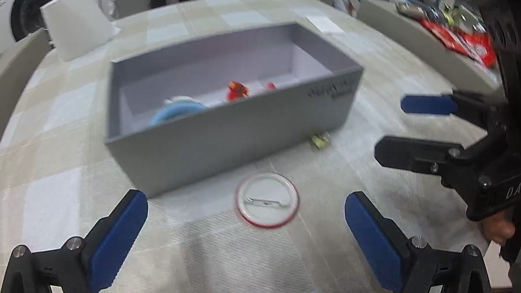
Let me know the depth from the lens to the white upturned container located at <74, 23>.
roughly 29.2 cm
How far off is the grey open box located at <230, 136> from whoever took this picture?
roughly 14.3 cm
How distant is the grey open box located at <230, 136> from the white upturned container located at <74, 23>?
roughly 37.7 cm
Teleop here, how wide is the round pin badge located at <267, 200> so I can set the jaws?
roughly 4.4 cm
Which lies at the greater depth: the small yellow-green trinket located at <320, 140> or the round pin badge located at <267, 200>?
the small yellow-green trinket
